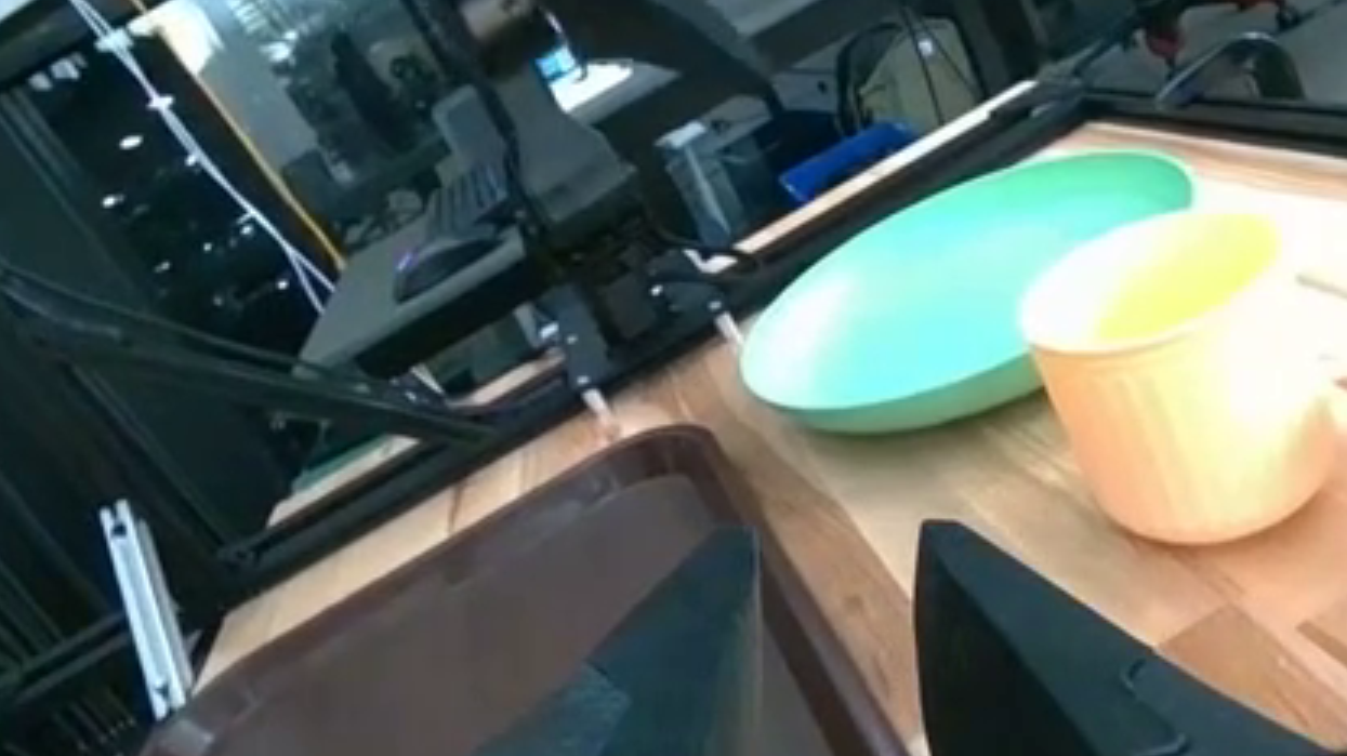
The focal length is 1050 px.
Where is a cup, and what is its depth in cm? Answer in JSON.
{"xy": [1183, 371], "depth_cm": 31.7}
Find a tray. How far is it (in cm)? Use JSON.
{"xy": [368, 702], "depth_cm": 54.2}
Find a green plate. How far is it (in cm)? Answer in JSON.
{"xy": [887, 352], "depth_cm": 60.2}
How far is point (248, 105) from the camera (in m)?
3.34
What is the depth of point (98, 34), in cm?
310.9
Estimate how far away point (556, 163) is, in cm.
69.1
